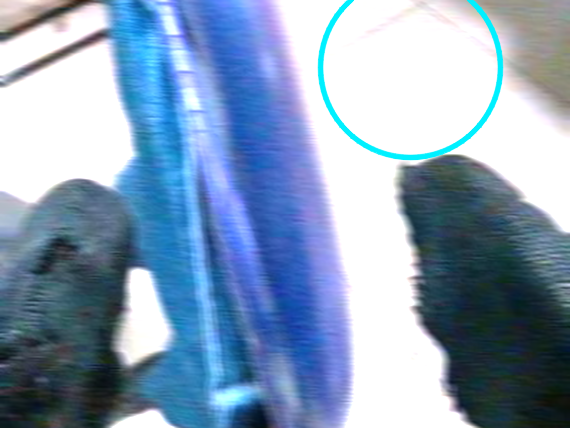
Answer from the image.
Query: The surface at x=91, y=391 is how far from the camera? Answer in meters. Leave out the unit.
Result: 0.071
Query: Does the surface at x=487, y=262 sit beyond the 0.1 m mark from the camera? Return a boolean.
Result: false
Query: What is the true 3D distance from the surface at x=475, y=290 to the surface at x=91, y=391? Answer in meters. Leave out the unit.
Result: 0.052
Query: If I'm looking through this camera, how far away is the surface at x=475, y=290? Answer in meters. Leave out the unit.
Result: 0.081
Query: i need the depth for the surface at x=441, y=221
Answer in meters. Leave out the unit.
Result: 0.090
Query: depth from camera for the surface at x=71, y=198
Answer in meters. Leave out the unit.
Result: 0.086
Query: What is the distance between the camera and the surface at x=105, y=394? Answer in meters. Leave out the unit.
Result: 0.076
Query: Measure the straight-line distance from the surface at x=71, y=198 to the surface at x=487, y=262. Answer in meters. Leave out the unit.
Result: 0.060
